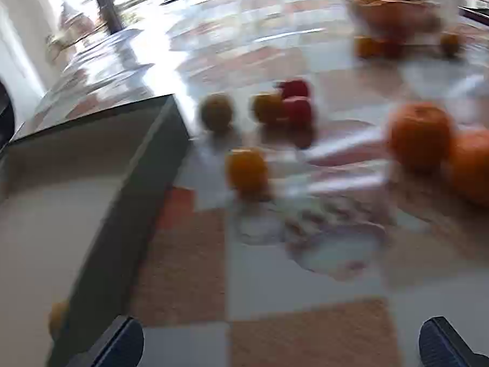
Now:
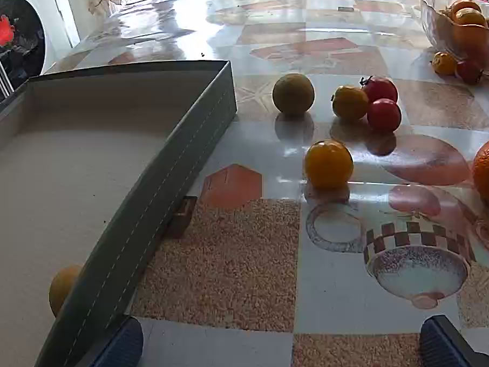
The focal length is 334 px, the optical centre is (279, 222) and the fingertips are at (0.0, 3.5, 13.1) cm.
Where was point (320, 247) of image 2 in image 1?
[245, 243]
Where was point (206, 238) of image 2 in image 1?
[153, 255]
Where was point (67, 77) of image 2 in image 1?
[34, 138]
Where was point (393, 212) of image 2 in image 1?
[311, 198]
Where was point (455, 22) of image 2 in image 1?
[368, 4]
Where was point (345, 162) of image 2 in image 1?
[258, 164]
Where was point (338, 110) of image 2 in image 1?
[260, 118]
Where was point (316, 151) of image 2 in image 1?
[230, 160]
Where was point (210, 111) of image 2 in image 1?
[161, 143]
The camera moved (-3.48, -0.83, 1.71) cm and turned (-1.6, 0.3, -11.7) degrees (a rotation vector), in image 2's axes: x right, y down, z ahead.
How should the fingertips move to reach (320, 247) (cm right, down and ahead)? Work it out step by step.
Same point in image 1: (245, 243)
Lens distortion: small
With the camera's turn undone = (245, 243) rotated by (1.6, -0.3, 11.7) degrees = (241, 226)
Parallax in x = 241 - 320 = -79 px
Pixels from centre = 241 - 279 = -38 px
Depth = (focal length * move right - pixels from centre * move ahead) / parallax = (334 * (-3.48) - (-38) * 1.71) / (-79) = (-1162.32 - (-64.98)) / (-79) = -1097.34 / (-79) = 13.9 cm
Right of the camera = (x - centre x) * depth / focal length = (320 - 279) * 13.9 / 334 = 1.7 cm
Down from the camera = (y - centre y) * depth / focal length = (247 - 222) * 13.9 / 334 = 1.0 cm
From the fingertips = (right, down, depth) - fingertips = (1.7, 1.0, 13.9) - (0.0, 3.5, 13.1) = (1.7, -2.5, 0.8) cm
Between the fingers? no
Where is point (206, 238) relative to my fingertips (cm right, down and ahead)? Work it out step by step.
Same point in image 1: (153, 255)
Lens distortion: too large to triangulate
Estimated depth: about 14.3 cm
Right of the camera = (x - centre x) * depth / focal length = (206 - 279) * 14.3 / 334 = -3.1 cm
Down from the camera = (y - centre y) * depth / focal length = (238 - 222) * 14.3 / 334 = 0.7 cm
From the fingertips = (right, down, depth) - fingertips = (-3.1, 0.7, 14.3) - (0.0, 3.5, 13.1) = (-3.1, -2.8, 1.2) cm
Between the fingers? no
